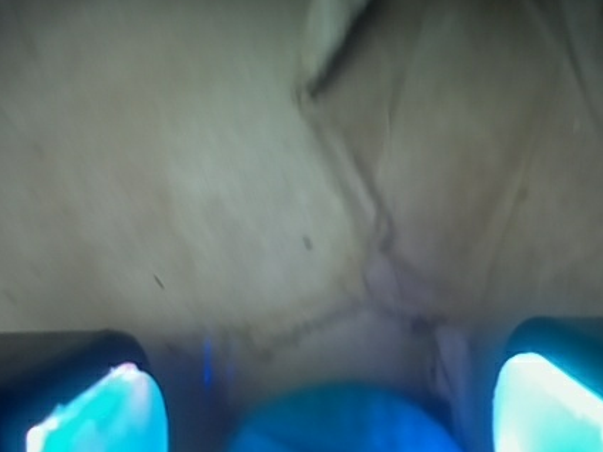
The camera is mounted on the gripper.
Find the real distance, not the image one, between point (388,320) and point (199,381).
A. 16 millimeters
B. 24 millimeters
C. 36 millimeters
C

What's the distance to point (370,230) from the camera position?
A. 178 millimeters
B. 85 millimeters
B

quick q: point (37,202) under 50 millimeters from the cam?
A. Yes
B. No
B

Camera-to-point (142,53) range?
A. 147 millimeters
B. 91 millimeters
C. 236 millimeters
B

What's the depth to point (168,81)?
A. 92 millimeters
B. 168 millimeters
A

